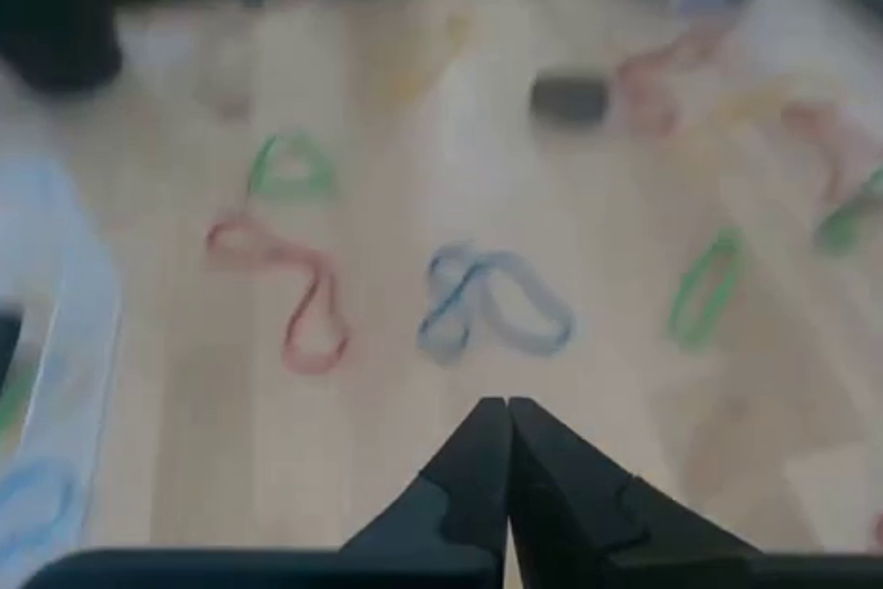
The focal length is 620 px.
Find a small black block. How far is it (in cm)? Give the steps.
Position in the image: (569, 95)
Edges: (531, 99), (609, 99)
Size in the image = 609 - 531 = 78 px
Actual size ~ 5.6 cm
Distance = focal length * actual size / size in the image = 620 * 5.6 / 78 = 44.5 cm
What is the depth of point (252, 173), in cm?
41.2
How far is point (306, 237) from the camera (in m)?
0.375
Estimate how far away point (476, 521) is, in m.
0.066
